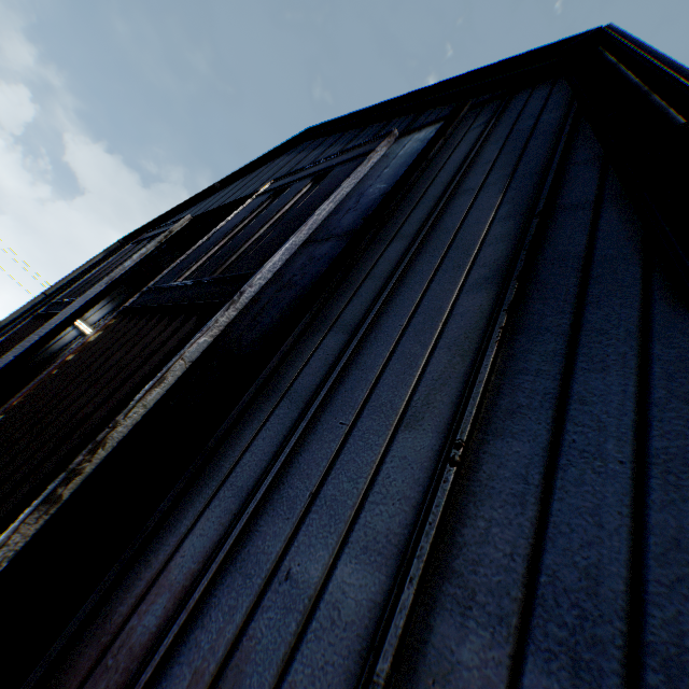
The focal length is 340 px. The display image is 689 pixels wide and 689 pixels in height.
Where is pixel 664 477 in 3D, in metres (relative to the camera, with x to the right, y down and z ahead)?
(1.46, 0.61, 1.57)

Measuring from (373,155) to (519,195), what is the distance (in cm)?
459

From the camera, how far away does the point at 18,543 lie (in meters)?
3.40

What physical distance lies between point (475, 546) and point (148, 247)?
1530 cm

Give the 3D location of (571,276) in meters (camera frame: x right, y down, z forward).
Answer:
(1.77, -0.53, 2.69)

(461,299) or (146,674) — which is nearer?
(146,674)

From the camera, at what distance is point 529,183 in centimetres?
399

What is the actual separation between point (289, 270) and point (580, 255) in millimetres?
3860

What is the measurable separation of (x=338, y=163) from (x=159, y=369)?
6.53m

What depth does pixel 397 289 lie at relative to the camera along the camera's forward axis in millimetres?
3680

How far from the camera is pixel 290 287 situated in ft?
16.2

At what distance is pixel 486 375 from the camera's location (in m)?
2.40

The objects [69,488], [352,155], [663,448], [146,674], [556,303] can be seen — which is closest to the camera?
[663,448]

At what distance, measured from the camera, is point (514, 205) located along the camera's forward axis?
3.81m

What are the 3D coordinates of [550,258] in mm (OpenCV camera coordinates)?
(1754, -728, 2932)

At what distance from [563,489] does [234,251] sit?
696cm

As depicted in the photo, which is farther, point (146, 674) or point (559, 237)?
point (559, 237)

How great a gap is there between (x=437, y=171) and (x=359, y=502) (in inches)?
209

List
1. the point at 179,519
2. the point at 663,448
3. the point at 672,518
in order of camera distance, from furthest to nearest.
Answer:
the point at 179,519 > the point at 663,448 > the point at 672,518

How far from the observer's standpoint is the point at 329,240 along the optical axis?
5.54 meters

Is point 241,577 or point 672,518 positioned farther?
point 241,577

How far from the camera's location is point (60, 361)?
7195mm

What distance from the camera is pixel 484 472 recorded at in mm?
1944
